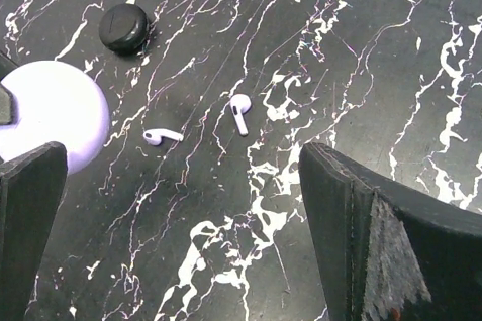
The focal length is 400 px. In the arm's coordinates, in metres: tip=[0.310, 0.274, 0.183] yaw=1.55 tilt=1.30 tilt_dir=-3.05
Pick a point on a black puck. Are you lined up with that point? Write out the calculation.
Black puck: pixel (124, 26)
Going straight down, the gripper lands at: (265, 208)
Error right in the picture ≈ -0.113 m
Error up in the picture ≈ 0.166 m
Picture right, in the arm's axes = (cos(yaw), sin(yaw)) = (cos(1.55), sin(1.55)) = (0.021, 1.000)
Picture up, in the arm's axes = (-sin(yaw), cos(yaw)) = (-1.000, 0.021)
Move = error right * picture right + error up * picture up = -0.113 * (0.021, 1.000) + 0.166 * (-1.000, 0.021) = (-0.168, -0.110) m
Target = tip + move = (0.310, 0.274) + (-0.168, -0.110) = (0.142, 0.164) m
Distance to move = sqrt((-0.168)^2 + (-0.110)^2) = 0.201 m
Lined up (within 0.02 m)? 0.201 >= 0.02, so no
